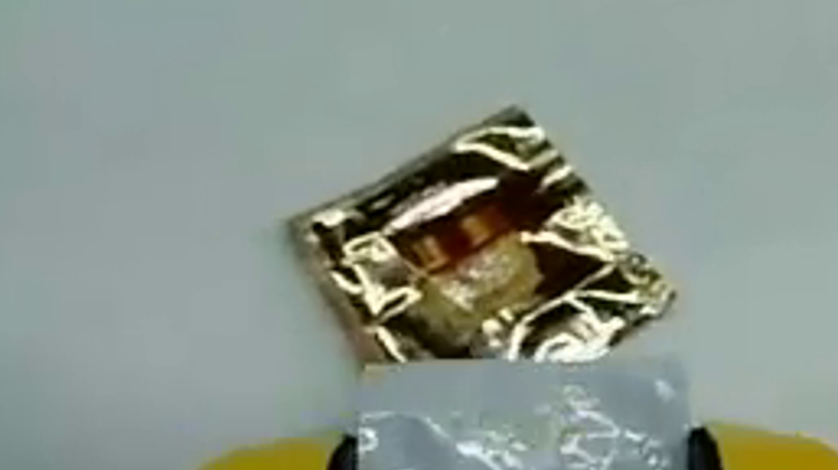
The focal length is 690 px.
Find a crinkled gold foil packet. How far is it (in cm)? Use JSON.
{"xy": [477, 252], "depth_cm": 14.6}
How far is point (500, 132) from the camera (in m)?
0.17
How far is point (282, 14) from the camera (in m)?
0.19
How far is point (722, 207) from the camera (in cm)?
15.3
